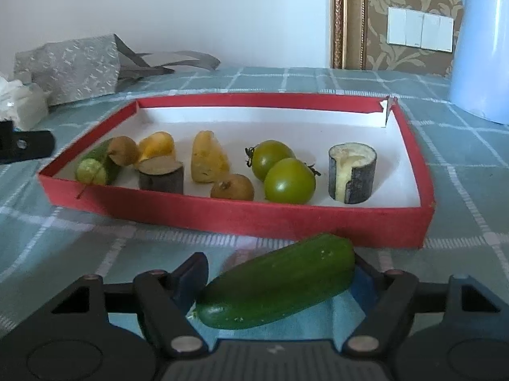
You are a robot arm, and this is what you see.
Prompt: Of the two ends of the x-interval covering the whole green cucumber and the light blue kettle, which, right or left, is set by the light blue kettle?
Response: right

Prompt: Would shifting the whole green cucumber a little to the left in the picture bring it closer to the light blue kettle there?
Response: no

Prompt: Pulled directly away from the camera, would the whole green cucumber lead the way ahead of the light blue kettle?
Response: no

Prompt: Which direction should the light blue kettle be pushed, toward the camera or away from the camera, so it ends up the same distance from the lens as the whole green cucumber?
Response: toward the camera

